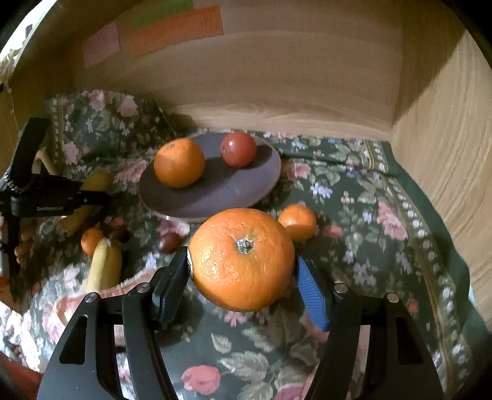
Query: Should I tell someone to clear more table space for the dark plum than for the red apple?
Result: No.
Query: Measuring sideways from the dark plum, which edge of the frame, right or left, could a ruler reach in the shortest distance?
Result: Left.
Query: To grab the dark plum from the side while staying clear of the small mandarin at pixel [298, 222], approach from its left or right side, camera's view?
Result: Left.
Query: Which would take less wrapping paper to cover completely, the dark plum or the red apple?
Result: The dark plum.
